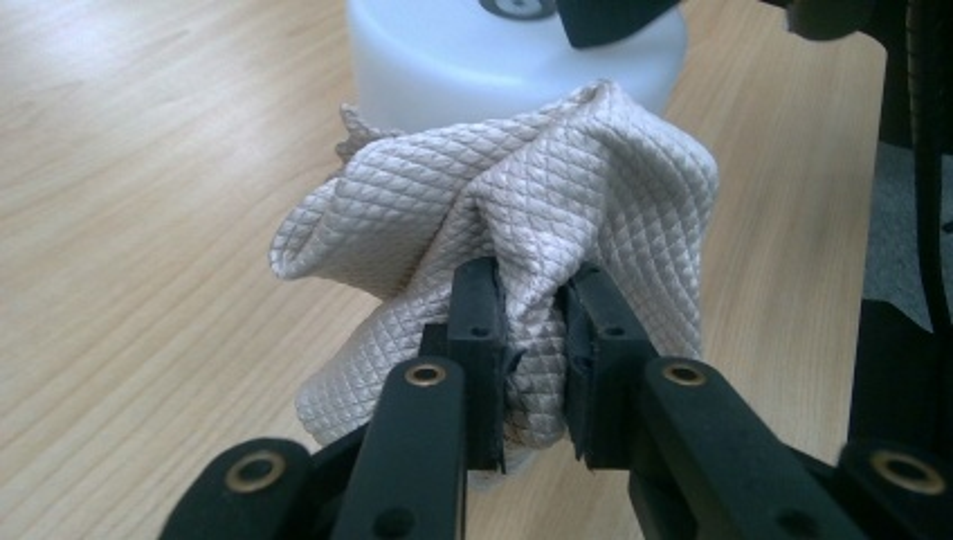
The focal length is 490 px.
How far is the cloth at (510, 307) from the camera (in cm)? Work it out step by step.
Physical size ≈ 5.9 cm
Edges: (465, 125), (545, 443)
Size in pixels = √((545 - 465)² + (443 - 125)²) = 328 px
Distance = focal length · physical size / size in pixels = 490 · 5.9 / 328 = 8.8 cm
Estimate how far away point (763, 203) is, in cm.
26.1
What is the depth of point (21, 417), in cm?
16.6
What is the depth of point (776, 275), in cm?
23.1
